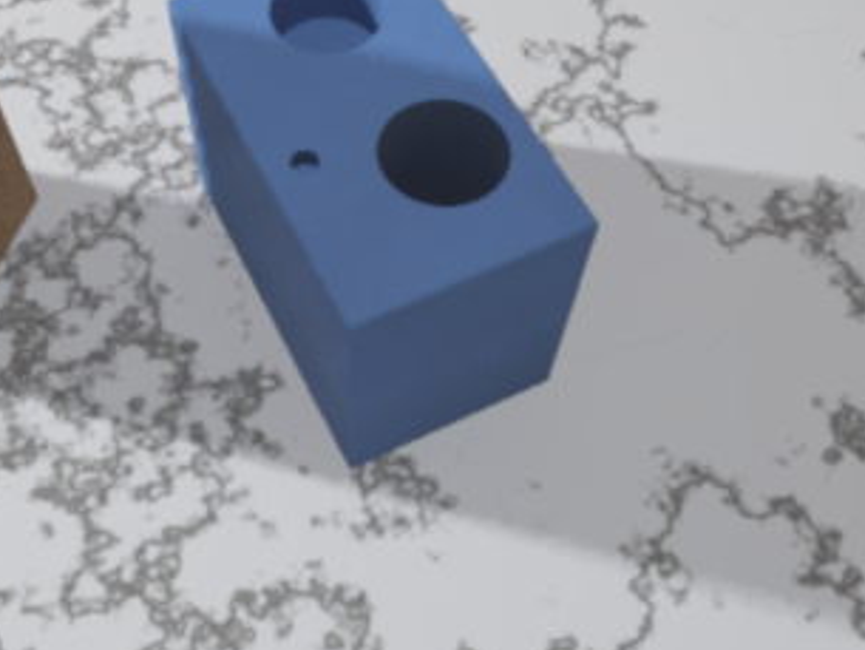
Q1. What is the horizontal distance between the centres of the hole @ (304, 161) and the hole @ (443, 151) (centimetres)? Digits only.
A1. 3

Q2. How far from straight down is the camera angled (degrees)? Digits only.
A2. 30

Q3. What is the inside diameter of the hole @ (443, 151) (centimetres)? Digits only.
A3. 3

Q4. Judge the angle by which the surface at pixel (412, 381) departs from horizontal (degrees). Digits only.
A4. 90

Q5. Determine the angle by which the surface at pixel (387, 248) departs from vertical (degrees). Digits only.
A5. 90

